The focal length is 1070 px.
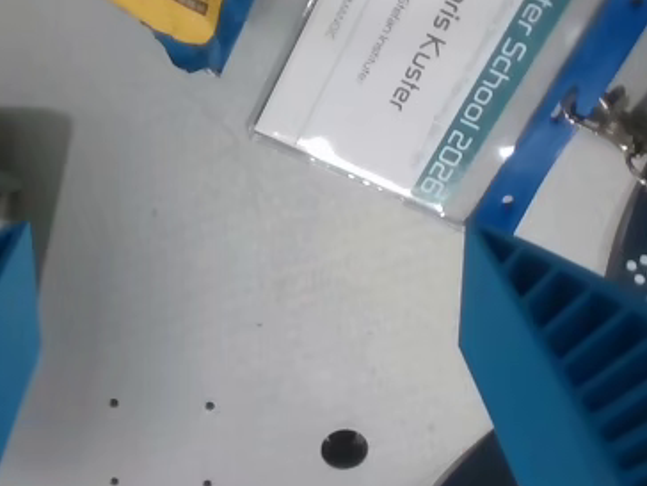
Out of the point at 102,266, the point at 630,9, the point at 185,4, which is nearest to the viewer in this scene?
the point at 185,4

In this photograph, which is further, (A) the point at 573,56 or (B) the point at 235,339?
(B) the point at 235,339

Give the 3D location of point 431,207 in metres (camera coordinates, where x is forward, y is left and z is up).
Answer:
(0.372, -0.037, 0.012)

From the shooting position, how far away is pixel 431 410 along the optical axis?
0.409 meters

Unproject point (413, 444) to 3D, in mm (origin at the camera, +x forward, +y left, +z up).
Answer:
(415, -34, -77)

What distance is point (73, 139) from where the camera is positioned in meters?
0.354

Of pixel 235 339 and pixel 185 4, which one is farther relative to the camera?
pixel 235 339

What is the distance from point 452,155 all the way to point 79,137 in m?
0.125

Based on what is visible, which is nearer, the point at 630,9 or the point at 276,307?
the point at 630,9

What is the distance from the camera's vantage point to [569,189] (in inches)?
14.70

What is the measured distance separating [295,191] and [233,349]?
0.067m

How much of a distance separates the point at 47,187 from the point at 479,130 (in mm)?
147

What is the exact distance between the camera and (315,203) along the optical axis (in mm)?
369

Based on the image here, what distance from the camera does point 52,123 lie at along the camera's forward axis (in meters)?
0.351

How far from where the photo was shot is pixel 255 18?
1.118ft

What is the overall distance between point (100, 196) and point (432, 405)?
14.7 centimetres

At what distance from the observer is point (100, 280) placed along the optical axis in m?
0.377

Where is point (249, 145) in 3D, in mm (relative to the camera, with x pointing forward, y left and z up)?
(359, 25, 33)

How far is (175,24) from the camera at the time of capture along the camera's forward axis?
0.311 metres

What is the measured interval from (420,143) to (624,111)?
0.219 ft

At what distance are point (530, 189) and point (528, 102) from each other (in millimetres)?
31

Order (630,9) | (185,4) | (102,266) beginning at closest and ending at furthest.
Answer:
(185,4)
(630,9)
(102,266)

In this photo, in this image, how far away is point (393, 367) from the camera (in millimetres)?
400
